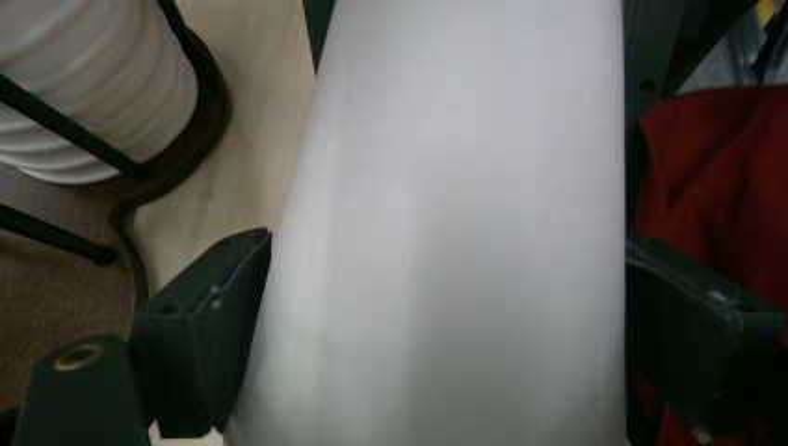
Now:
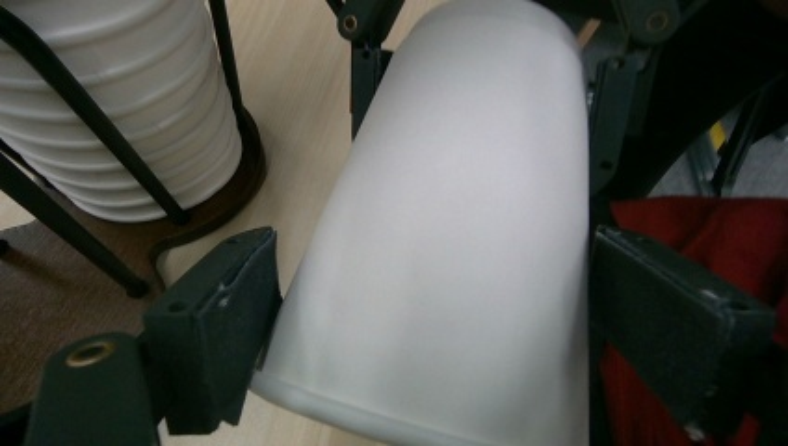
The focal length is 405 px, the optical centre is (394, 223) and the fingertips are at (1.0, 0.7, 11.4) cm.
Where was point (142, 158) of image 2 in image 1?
[64, 114]
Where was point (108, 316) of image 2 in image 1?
[78, 288]
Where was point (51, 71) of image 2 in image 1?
out of view
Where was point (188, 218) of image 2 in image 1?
[148, 173]
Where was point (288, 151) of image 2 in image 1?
[254, 81]
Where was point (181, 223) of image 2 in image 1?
[140, 180]
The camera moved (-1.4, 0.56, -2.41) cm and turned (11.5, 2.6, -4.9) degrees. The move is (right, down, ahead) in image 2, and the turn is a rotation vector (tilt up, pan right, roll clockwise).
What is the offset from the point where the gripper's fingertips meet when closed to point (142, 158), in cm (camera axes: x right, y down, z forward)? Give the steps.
In image 1: (64, 114)
Lens distortion: small
Corrected for the turn = (64, 114) rotated by (-11.5, -2.6, 4.9) degrees = (54, 167)
Shift in x = 54 - 142 = -88 px
Pixels from centre = 54 - 394 = -340 px
Depth = (focal length · move right - pixels from centre · move ahead) / shift = (405 · (-1.4) - (-340) · (-2.41)) / (-88) = (-567 - 819.4) / (-88) = -1386.4 / (-88) = 15.8 cm
Right of the camera = (x - centre x) · depth / focal length = (142 - 394) · 15.8 / 405 = -9.8 cm
Down from the camera = (y - centre y) · depth / focal length = (158 - 223) · 15.8 / 405 = -2.5 cm
Offset = (right, down, depth) - fingertips = (-9.8, -2.5, 15.8) - (1.0, 0.7, 11.4) = (-10.8, -3.2, 4.4) cm
Would closing now pinch that exact spot? no
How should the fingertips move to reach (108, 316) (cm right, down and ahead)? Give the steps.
In image 1: (78, 288)
Lens distortion: small
Corrected for the turn = (78, 288) rotated by (-11.5, -2.6, 4.9) degrees = (22, 348)
Shift in x = 22 - 108 = -86 px
Pixels from centre = 22 - 394 = -372 px
Depth = (focal length · move right - pixels from centre · move ahead) / shift = (405 · (-1.4) - (-372) · (-2.41)) / (-86) = (-567 - 896.52) / (-86) = -1463.52 / (-86) = 17.0 cm
Right of the camera = (x - centre x) · depth / focal length = (108 - 394) · 17.0 / 405 = -12.0 cm
Down from the camera = (y - centre y) · depth / focal length = (316 - 223) · 17.0 / 405 = 3.9 cm
Offset = (right, down, depth) - fingertips = (-12.0, 3.9, 17.0) - (1.0, 0.7, 11.4) = (-13.0, 3.2, 5.6) cm
Would closing now pinch that exact spot? no
